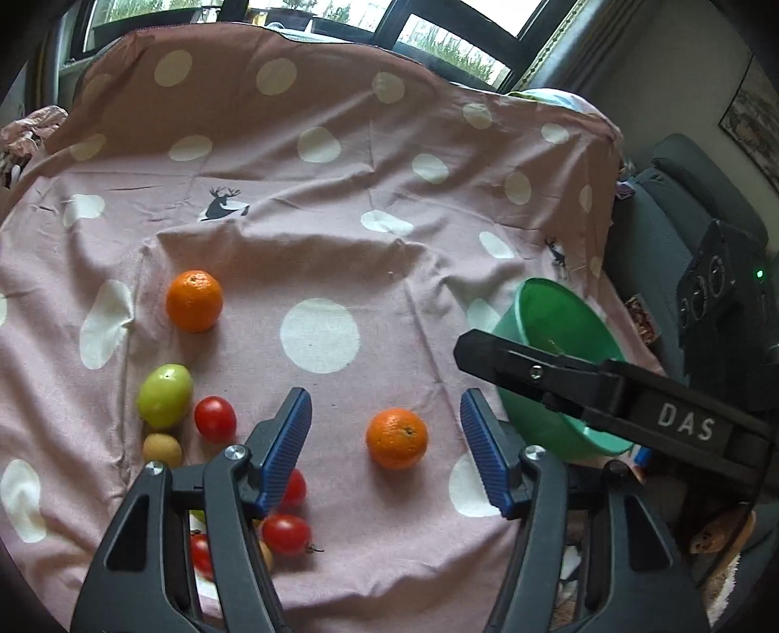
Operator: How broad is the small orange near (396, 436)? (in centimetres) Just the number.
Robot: 4.1
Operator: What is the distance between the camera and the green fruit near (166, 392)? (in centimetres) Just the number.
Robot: 14.0
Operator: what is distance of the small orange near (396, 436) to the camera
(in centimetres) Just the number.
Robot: 18.0
